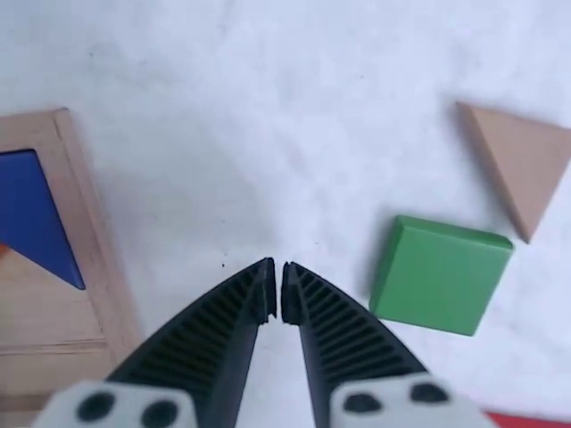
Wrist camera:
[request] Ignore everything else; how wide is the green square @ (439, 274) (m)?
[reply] Approximately 0.037 m
